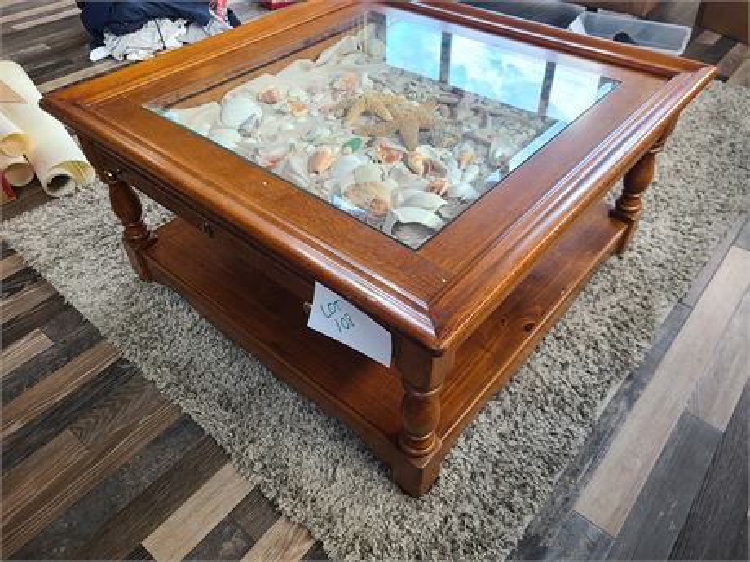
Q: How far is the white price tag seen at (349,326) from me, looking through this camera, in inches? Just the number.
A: 48.4
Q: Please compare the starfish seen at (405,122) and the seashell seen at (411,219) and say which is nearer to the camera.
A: seashell
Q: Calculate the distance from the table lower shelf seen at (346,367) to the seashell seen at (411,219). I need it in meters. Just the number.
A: 0.400
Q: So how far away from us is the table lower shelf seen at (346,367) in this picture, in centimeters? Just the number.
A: 150.6
